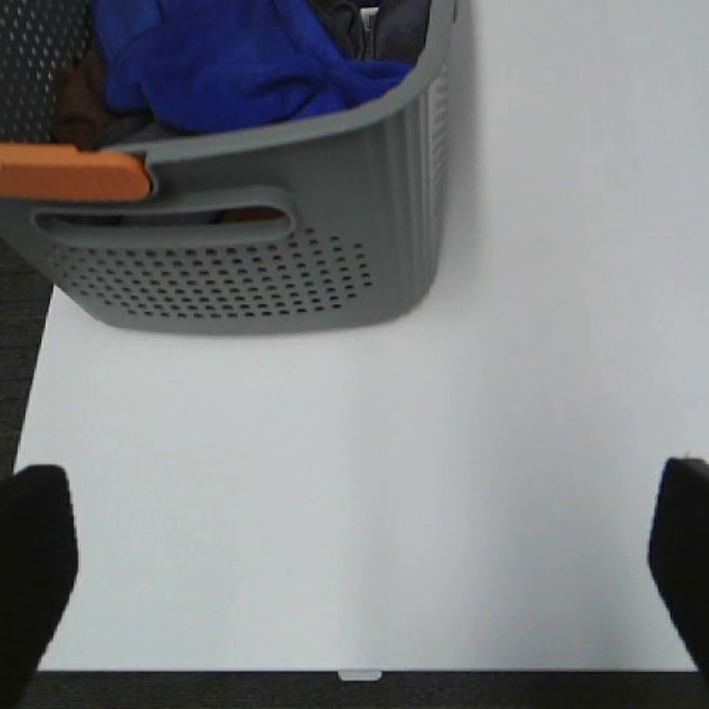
Look at the towel at [226, 58]. Is the orange strip at [21, 166] closer to the camera than that, or farther?
[1] farther
[2] closer
=> 2
left or right: which way does the towel at [226, 58] go to reach the orange strip at [21, 166]?
[1] left
[2] right
=> 1
Is the grey basket at [263, 253] close enough for the gripper's fingertips, given they can travel 0.4 meters at most?
[1] No
[2] Yes
=> 2
Hey, if I want the gripper to keep clear of the orange strip at [21, 166], should it head down or up in the picture?
[1] down
[2] up
=> 1
Ignoring horizontal offset, is the grey basket at [263, 253] down or up from the towel at [226, 58] in the frame?
[1] down
[2] up
=> 1
